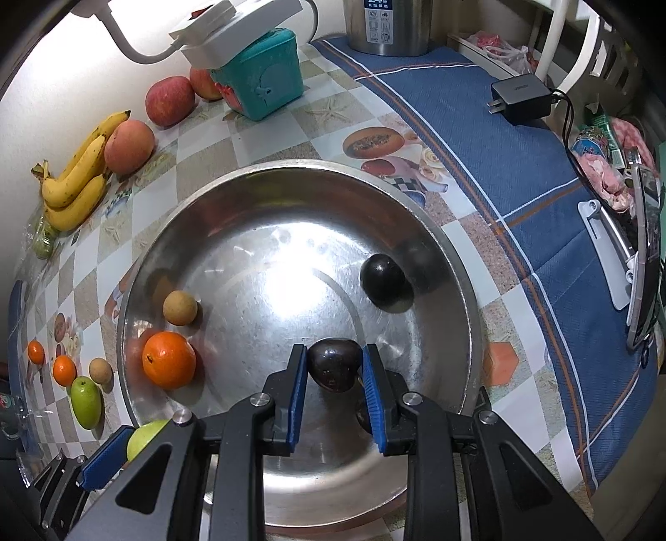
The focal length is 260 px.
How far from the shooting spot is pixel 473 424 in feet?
0.217

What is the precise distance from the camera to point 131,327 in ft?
0.469

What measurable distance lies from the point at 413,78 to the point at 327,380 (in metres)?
0.323

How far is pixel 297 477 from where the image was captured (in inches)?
5.07

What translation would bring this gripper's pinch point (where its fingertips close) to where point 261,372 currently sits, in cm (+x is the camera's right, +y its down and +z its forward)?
(-4.6, 1.8, 2.3)

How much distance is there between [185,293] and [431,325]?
0.160 metres

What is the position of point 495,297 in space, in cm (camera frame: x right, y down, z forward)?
(10.8, 0.8, 14.4)

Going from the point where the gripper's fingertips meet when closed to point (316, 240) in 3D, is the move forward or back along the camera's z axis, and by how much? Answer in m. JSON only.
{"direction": "forward", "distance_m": 0.039}

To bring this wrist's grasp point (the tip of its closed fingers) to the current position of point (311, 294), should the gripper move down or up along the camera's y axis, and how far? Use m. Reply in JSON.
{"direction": "up", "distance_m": 0.031}

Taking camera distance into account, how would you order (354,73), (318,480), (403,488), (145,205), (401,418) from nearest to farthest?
1. (401,418)
2. (403,488)
3. (318,480)
4. (145,205)
5. (354,73)

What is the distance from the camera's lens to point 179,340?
5.61 inches

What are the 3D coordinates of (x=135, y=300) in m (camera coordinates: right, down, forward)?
(-0.144, 0.010, 0.147)

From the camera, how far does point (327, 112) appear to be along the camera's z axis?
0.676ft

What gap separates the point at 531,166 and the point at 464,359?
0.671ft

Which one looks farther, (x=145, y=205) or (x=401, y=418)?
(x=145, y=205)

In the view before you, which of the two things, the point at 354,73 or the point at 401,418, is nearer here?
the point at 401,418

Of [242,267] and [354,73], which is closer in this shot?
[242,267]

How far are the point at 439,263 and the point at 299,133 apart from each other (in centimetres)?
17.0

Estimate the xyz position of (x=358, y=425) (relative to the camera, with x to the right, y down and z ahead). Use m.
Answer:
(0.016, 0.084, 0.137)

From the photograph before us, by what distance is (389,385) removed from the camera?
0.088 m

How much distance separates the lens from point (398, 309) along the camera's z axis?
150 mm

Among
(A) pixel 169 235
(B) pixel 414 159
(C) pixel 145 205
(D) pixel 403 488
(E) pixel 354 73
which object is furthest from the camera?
(E) pixel 354 73

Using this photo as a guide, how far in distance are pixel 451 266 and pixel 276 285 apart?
10.8cm

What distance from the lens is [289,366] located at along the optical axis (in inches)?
3.93

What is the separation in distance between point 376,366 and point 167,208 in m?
0.225

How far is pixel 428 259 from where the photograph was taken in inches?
5.29

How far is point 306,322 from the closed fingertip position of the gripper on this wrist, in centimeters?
3.6
